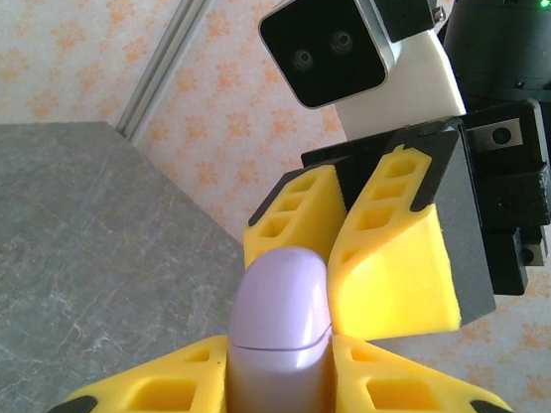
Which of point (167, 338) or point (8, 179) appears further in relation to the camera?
point (8, 179)

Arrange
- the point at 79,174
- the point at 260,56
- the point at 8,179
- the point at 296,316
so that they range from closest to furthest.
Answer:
the point at 296,316 → the point at 8,179 → the point at 79,174 → the point at 260,56

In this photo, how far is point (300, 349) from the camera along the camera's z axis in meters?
0.073

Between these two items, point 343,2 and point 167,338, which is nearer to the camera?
point 343,2

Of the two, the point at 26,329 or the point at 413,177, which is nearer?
the point at 413,177

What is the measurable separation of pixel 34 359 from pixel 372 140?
381 mm

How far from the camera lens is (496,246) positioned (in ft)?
0.458

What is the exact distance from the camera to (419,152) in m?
0.124

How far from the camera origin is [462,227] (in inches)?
4.19

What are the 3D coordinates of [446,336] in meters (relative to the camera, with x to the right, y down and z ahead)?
(0.308, 0.234, 0.696)

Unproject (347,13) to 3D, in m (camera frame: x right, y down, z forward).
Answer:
(0.025, -0.067, 0.135)

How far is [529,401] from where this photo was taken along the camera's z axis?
0.670m

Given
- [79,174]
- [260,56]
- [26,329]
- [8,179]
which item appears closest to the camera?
[26,329]

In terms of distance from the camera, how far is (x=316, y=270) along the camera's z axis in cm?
8.8

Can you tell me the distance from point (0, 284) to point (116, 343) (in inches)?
5.26

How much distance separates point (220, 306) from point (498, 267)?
485mm

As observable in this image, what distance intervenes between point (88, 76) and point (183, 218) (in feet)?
0.965

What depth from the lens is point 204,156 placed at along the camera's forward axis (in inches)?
31.51

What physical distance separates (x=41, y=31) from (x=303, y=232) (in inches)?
23.49

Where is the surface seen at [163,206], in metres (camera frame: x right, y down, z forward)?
(-0.197, -0.001, 0.685)

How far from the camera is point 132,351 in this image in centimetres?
43.4

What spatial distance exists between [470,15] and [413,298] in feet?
0.507

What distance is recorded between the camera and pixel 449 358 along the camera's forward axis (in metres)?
0.703
